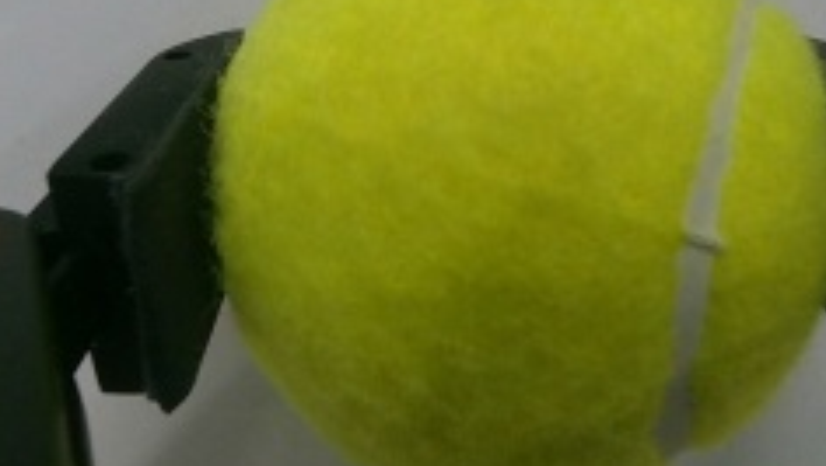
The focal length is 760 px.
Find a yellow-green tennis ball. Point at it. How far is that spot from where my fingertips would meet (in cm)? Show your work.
Where the fingertips would meet: pixel (487, 117), depth ≈ 10.8 cm
Yellow-green tennis ball: pixel (530, 134), depth ≈ 4.9 cm
Forward = object depth - fingertip depth = 4.9 - 10.8 = -5.9 cm
Right of the fingertips ≈ 0.0 cm
Down from the fingertips ≈ 0.4 cm
Distance = √(forward² + right² + down²) = √((-5.9)² + 0.0² + 0.4²) = 5.9 cm
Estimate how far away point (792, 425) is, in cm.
11.5
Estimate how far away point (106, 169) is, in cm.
7.7
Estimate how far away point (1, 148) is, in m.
0.118
